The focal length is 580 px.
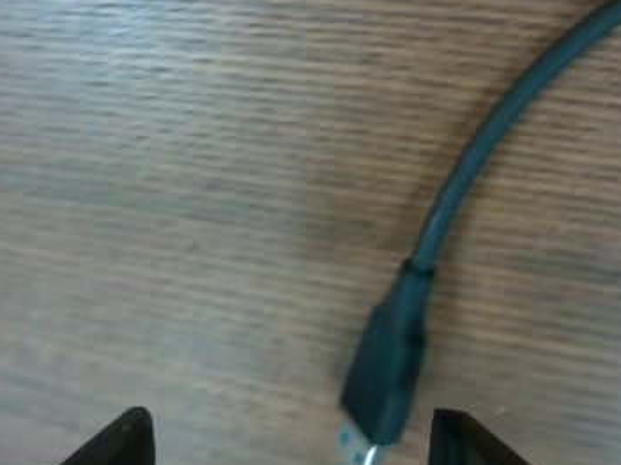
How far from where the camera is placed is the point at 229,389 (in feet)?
0.446

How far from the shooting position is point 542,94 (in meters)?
0.096

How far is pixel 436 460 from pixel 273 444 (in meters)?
0.052

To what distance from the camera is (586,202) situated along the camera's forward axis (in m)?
0.100

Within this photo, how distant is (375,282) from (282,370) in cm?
3.2

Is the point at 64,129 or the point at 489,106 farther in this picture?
the point at 64,129

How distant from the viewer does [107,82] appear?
116 mm

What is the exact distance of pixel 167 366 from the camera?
0.139 meters

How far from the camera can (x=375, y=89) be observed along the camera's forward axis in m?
0.103

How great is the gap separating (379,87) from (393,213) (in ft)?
0.078

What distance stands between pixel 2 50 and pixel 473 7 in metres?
0.096

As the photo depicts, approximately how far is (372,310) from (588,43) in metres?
0.062

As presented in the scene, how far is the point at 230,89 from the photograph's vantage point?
0.110 meters

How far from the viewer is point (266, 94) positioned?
0.108 meters

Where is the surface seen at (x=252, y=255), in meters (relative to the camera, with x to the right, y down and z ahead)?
(-0.012, 0.005, 0.122)

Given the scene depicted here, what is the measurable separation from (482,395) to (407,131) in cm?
5.7

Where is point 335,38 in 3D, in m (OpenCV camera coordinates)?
(0.004, -0.035, 0.102)

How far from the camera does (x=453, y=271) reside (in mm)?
111

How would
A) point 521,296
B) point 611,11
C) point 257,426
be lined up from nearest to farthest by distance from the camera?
point 611,11, point 521,296, point 257,426

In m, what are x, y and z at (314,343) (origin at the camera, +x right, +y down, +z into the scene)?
(0.001, 0.024, 0.125)

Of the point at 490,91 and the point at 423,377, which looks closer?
the point at 490,91

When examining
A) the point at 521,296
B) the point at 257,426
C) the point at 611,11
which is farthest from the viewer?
the point at 257,426
